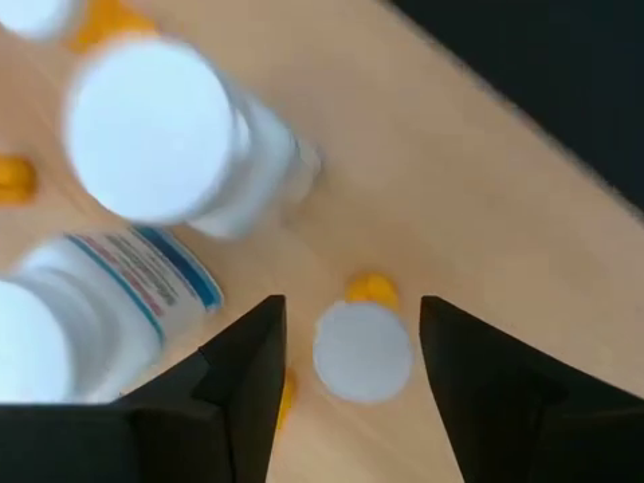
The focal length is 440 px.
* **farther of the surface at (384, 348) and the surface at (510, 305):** the surface at (510, 305)
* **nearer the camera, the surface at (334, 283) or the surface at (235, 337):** the surface at (235, 337)
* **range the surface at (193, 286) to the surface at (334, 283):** 2.1 in
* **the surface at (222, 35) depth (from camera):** 6.6 in
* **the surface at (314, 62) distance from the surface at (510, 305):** 4.6 in
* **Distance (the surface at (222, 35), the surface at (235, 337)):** 5.2 in
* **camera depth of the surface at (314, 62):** 6.5 in
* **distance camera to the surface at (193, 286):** 6.3 in
